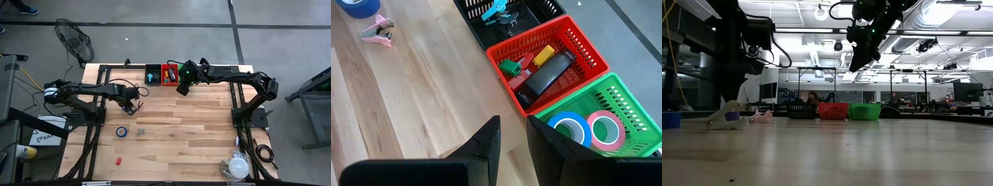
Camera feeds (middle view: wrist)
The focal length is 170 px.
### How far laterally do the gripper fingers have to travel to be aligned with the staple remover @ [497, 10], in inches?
left 0.5in

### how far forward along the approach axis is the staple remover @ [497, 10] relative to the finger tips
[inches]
8.8in

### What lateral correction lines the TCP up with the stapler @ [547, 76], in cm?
right 5.6cm

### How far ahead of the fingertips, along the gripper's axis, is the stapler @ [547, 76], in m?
0.132m

